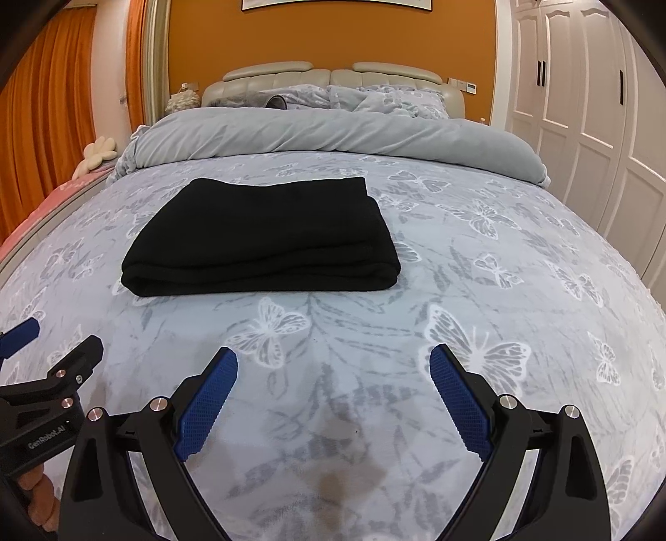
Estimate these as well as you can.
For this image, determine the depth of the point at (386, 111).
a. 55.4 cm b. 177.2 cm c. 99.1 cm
c. 99.1 cm
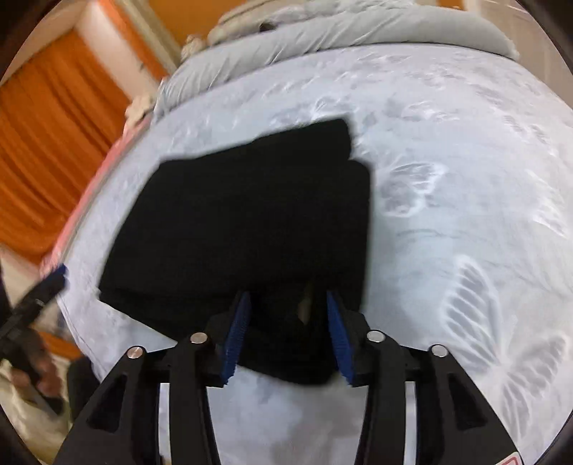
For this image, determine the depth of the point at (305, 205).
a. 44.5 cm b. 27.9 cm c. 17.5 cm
c. 17.5 cm
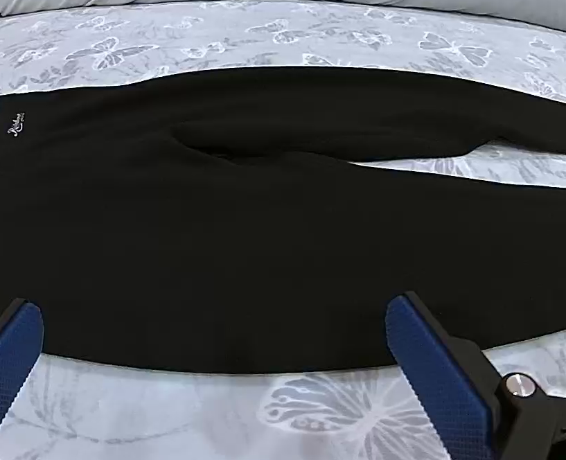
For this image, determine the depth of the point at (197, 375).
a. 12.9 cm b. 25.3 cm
b. 25.3 cm
